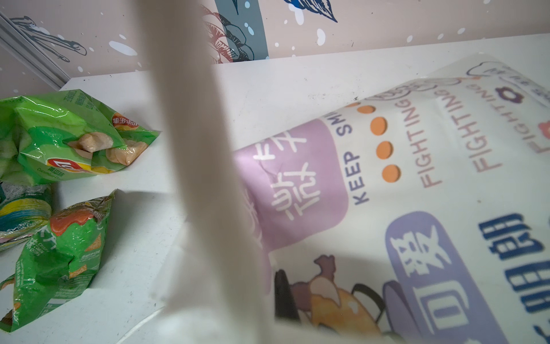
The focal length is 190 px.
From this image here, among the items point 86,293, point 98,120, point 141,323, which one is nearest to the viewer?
point 141,323

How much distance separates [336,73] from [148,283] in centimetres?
41.1

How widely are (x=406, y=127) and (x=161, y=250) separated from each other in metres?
0.28

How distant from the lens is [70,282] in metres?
0.21

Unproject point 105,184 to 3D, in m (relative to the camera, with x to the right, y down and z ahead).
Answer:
(-0.281, 0.023, 0.319)

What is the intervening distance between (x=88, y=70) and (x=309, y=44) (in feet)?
2.01

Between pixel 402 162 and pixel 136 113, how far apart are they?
479 millimetres

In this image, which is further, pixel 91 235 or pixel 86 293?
pixel 86 293

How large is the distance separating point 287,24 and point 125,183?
399 millimetres

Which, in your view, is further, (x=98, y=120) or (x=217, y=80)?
(x=217, y=80)

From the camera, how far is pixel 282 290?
7.4 cm

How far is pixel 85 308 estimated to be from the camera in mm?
225

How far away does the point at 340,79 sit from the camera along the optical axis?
1.124ft

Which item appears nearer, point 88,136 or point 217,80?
point 88,136

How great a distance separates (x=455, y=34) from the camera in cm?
34.4

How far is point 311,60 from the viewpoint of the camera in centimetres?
38.6

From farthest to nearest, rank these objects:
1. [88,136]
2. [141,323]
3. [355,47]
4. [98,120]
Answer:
[355,47] > [98,120] > [88,136] > [141,323]

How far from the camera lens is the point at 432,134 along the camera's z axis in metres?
0.10

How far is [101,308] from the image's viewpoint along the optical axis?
0.22 metres

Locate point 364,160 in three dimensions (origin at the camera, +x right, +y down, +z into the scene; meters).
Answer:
(0.052, -0.005, 0.110)

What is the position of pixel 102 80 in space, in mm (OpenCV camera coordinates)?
(-456, -221, 511)

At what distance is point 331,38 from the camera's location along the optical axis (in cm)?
38.3

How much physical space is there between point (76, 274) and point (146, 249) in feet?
0.21
